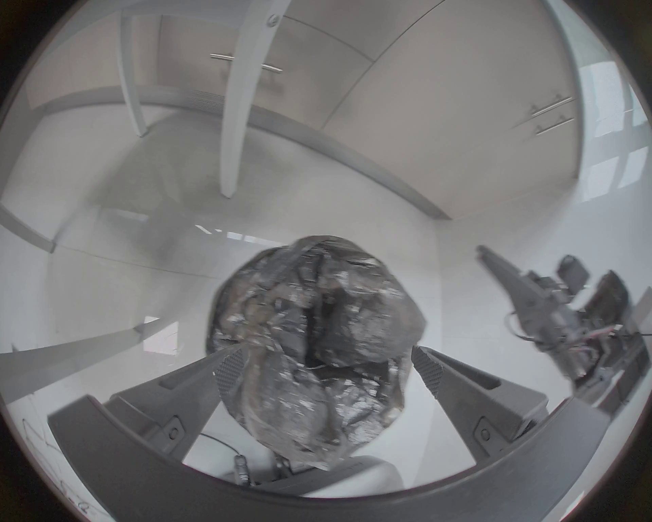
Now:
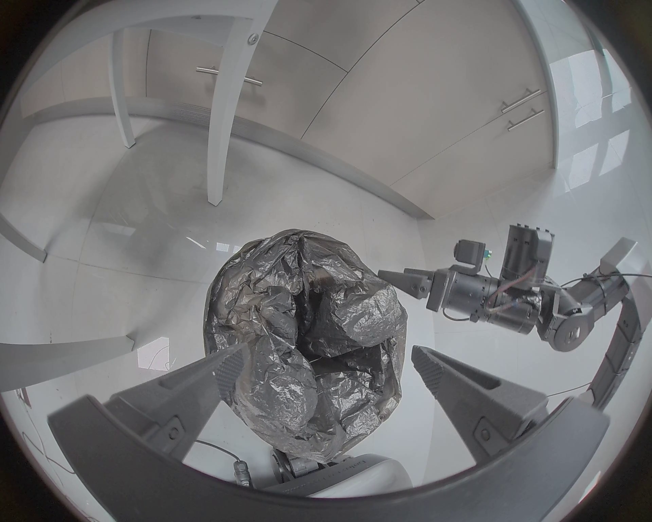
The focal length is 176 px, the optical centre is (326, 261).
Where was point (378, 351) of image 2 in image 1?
[386, 363]
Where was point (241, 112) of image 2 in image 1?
[258, 100]
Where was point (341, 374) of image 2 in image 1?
[347, 381]
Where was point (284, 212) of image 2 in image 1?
[299, 206]
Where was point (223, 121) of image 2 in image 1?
[238, 110]
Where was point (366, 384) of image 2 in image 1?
[372, 393]
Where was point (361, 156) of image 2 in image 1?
[382, 151]
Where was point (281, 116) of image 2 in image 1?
[299, 106]
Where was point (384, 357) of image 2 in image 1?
[392, 368]
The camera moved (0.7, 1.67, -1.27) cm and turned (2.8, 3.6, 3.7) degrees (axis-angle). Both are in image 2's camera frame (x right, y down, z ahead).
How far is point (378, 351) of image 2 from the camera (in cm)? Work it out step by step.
In image 1: (386, 363)
Lens distortion: too large to triangulate
Estimated depth ≈ 22.6 cm
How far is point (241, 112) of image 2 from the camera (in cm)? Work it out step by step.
In image 1: (258, 100)
Lens distortion: too large to triangulate
Estimated depth ≈ 33.7 cm
